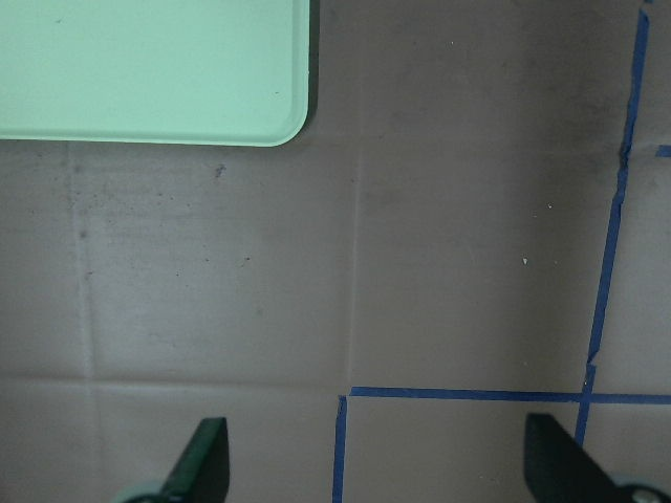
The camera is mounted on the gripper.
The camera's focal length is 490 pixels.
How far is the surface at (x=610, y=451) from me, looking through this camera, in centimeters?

48.3

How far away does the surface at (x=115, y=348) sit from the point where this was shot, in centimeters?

46.3

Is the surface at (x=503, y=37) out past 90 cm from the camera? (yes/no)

No.

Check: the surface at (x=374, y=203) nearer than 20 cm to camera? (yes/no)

No.

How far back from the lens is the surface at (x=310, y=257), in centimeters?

44.3

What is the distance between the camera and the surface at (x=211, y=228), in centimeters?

43.8

